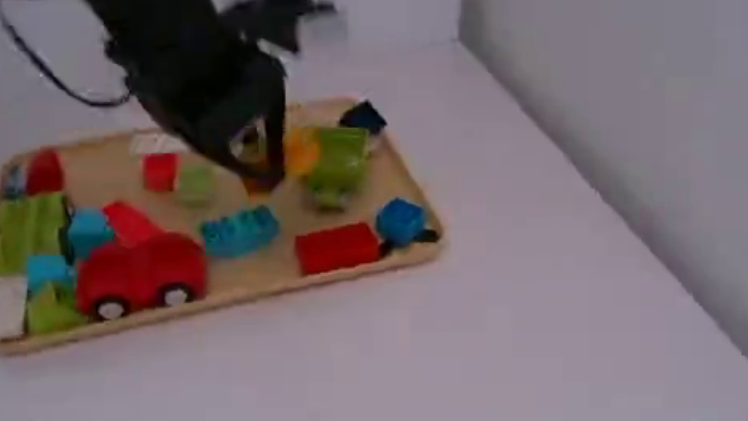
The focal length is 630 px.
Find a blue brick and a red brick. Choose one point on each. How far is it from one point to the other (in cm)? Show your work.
Blue brick: at (399, 222), depth ≈ 52.0 cm
Red brick: at (335, 249), depth ≈ 50.7 cm
Offset in the image plane ≈ 5.7 cm
Depth offset = 52.0 - 50.7 = 1.3 cm
Straight-line distance = sqrt(offset in the image plane^2 + depth offset^2) = sqrt(5.7^2 + 1.3^2) = 5.8 cm
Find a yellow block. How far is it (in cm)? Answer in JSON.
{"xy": [299, 152], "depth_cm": 55.6}
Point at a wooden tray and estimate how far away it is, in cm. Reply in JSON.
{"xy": [208, 300], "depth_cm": 47.6}
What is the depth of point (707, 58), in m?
0.470
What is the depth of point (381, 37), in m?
0.814
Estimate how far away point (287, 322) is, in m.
0.475
